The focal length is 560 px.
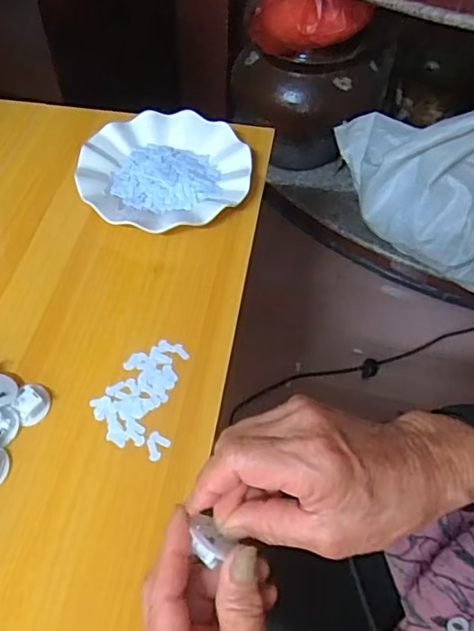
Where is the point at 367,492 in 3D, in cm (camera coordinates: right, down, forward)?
(6.2, 8.5, 30.6)

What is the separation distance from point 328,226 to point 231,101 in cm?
33.7

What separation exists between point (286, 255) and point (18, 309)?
762 millimetres

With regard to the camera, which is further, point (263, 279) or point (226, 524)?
point (263, 279)

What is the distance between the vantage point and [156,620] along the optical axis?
313 millimetres

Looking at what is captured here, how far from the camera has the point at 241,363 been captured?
1035 mm

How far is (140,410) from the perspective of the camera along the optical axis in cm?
45.1

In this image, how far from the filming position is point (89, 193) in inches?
22.09

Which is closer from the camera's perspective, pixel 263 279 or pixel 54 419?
pixel 54 419

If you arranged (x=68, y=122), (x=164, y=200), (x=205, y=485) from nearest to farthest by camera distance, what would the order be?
(x=205, y=485)
(x=164, y=200)
(x=68, y=122)

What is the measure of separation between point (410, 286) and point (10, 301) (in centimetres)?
85.4

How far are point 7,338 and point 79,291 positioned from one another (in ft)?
0.260

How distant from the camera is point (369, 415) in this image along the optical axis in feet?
3.334

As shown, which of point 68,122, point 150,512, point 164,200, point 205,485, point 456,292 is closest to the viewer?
point 205,485

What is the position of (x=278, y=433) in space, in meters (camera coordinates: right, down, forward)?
(0.020, 0.060, 0.317)

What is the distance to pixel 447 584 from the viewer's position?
1.349 feet

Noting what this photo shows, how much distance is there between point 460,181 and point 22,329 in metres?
0.845

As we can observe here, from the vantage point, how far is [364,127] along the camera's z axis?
107.2 cm

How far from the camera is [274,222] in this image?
120.4 cm

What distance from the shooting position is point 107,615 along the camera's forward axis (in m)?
0.379

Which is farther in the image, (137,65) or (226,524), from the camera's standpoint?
(137,65)

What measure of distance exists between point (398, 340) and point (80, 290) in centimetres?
72.2

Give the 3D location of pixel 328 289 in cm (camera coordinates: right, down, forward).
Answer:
(17.8, -5.9, 115.6)
